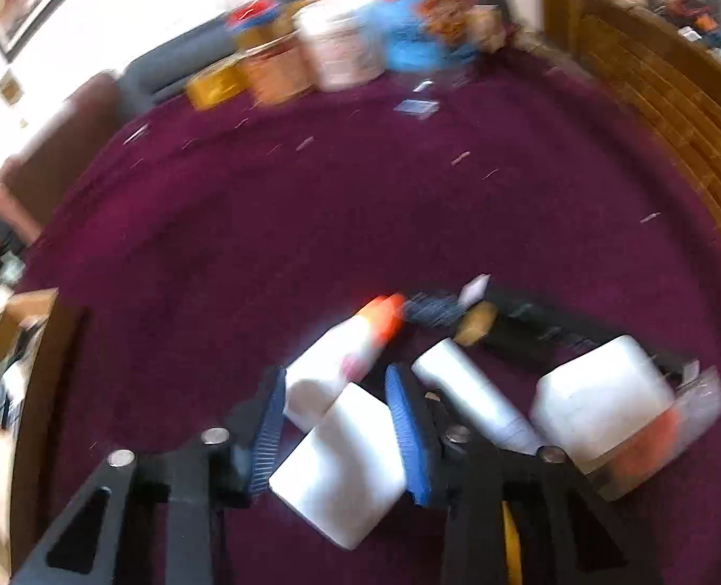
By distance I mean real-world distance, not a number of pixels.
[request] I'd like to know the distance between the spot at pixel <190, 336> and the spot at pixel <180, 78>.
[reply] About 1488 mm
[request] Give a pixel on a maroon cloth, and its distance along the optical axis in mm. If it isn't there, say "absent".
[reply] <352, 217>, 214 mm
